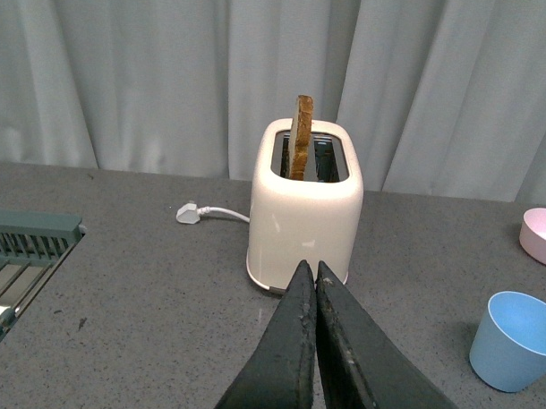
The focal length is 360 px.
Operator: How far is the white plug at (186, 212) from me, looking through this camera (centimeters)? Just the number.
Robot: 57.4
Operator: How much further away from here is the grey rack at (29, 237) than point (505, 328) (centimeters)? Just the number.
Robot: 17.6
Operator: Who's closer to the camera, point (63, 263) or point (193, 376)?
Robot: point (193, 376)
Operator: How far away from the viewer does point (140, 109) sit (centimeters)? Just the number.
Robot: 66.4
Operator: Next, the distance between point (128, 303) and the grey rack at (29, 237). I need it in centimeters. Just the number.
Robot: 25.0
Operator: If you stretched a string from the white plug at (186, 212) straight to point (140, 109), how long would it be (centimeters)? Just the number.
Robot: 23.6
